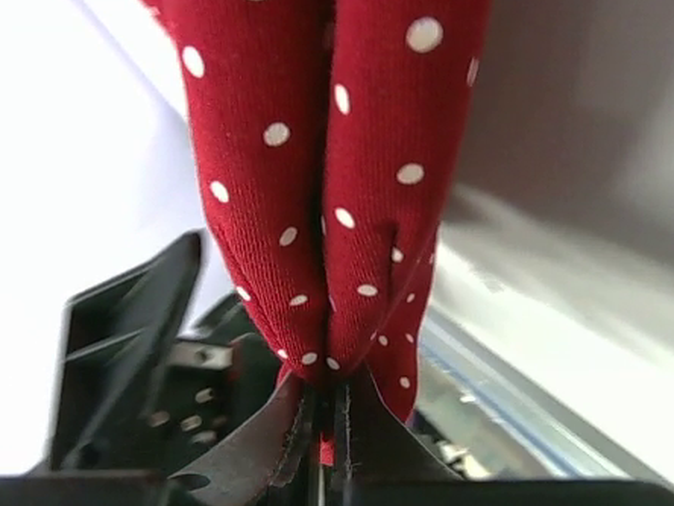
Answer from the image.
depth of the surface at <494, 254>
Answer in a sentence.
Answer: The distance between the lens and the surface at <494, 254> is 18.3 centimeters.
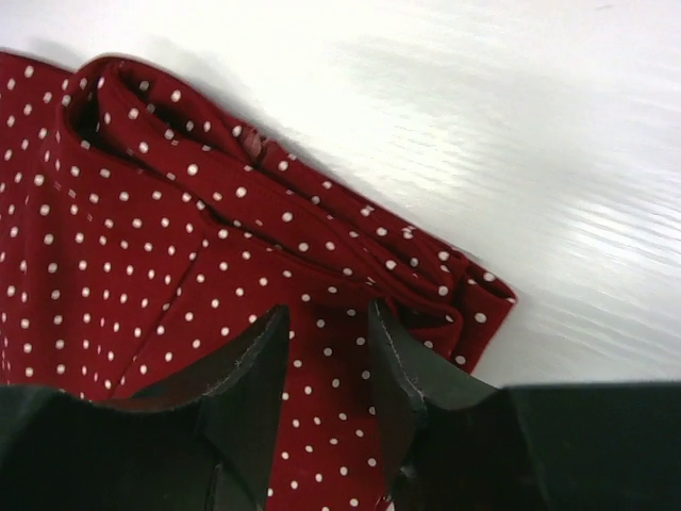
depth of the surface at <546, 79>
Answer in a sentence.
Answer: The distance between the lens and the surface at <546, 79> is 12.6 centimeters.
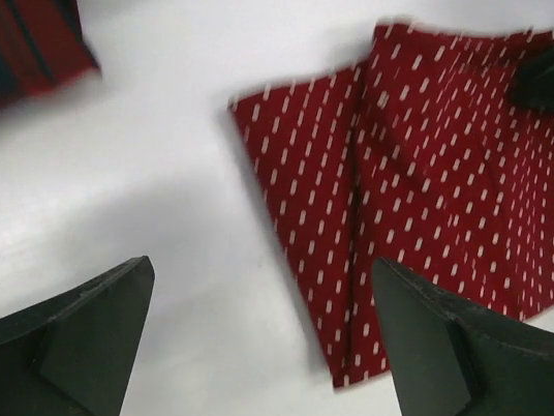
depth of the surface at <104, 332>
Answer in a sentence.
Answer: The distance between the lens and the surface at <104, 332> is 11.1 centimeters.
